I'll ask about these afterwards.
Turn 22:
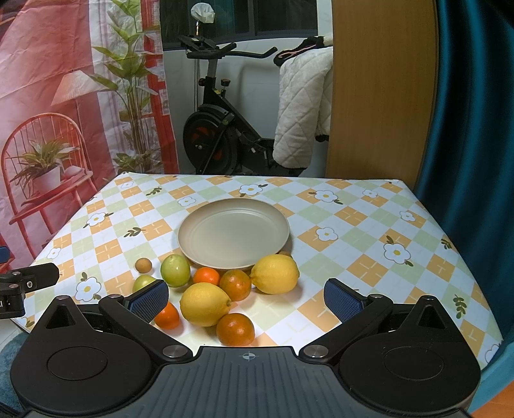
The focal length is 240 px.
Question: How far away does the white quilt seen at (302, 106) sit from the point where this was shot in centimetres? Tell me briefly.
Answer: Close to 80.3 centimeters.

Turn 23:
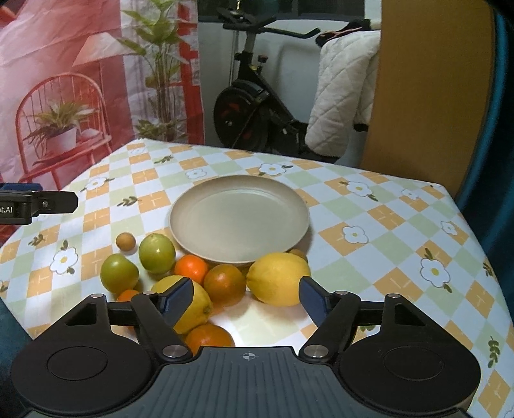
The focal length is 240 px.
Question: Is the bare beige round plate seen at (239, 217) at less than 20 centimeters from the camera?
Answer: Nope

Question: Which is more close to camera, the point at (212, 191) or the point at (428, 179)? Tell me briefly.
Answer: That would be the point at (212, 191).

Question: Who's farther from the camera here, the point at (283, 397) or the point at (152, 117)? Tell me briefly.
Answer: The point at (152, 117) is more distant.

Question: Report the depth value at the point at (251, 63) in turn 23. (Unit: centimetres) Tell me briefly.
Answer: Depth: 112.4 centimeters.

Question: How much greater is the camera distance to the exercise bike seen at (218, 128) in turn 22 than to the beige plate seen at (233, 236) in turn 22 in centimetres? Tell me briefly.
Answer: 87.4 centimeters more distance.

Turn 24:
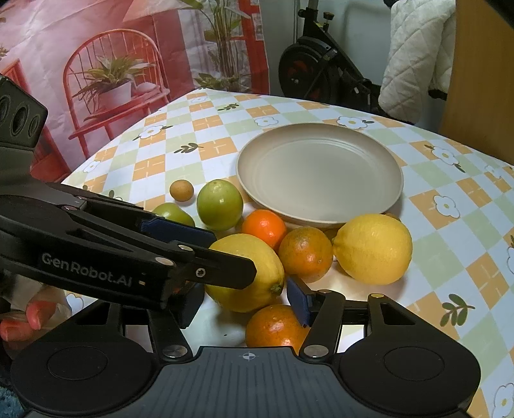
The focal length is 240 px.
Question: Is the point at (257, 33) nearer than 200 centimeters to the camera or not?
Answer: Yep

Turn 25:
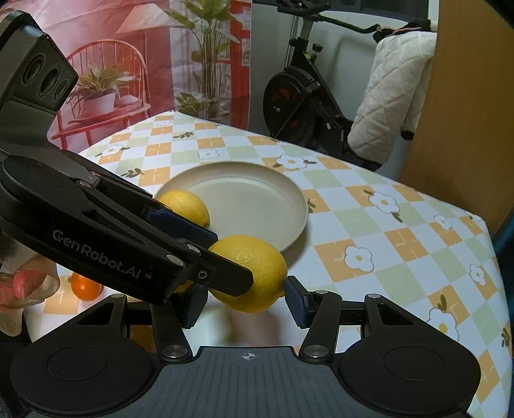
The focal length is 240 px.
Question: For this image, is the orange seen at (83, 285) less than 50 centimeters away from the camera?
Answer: Yep

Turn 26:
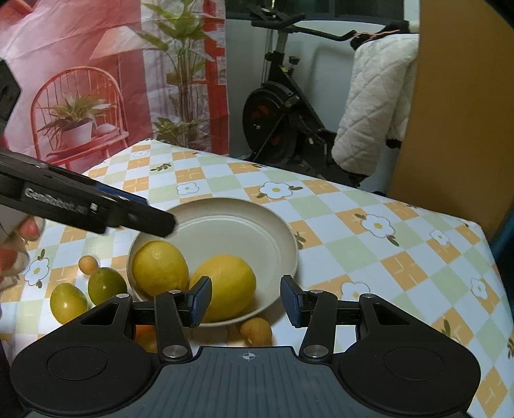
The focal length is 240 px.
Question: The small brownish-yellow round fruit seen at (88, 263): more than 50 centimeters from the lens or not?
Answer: Nope

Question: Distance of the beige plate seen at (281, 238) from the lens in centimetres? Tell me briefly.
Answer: I'd estimate 28.8 centimeters.

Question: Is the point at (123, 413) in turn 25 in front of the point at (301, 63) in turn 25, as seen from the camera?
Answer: Yep

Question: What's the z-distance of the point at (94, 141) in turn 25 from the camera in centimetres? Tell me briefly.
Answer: Roughly 86.6 centimeters.

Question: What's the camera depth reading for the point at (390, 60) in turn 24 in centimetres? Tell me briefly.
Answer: Its depth is about 54.4 centimeters.

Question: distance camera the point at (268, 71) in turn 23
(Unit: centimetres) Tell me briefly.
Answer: Approximately 132.1 centimeters.

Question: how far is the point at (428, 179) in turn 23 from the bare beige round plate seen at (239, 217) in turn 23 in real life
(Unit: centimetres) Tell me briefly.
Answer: roughly 53.6 centimeters

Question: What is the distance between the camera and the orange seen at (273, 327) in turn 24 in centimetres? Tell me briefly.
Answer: About 13.6 centimeters from the camera.

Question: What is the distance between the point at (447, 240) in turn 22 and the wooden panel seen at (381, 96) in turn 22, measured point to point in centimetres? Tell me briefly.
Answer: I'd say 42.5 centimeters.

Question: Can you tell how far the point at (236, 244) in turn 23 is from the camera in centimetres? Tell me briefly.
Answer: About 31.4 centimeters from the camera.

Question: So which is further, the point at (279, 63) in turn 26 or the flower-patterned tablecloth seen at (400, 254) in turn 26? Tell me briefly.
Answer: The point at (279, 63) in turn 26 is more distant.

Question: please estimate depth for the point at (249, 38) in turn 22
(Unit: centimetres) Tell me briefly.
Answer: About 122.0 centimeters from the camera.

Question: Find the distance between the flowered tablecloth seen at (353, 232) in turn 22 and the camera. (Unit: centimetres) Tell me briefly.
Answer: Roughly 43.0 centimeters.

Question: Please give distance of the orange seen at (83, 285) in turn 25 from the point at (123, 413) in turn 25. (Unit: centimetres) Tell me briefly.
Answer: They're about 21.6 centimeters apart.

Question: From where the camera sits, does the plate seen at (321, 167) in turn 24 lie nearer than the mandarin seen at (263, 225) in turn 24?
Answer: Nope

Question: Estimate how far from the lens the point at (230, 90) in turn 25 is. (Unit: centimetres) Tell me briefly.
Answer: Its depth is about 104.4 centimeters.

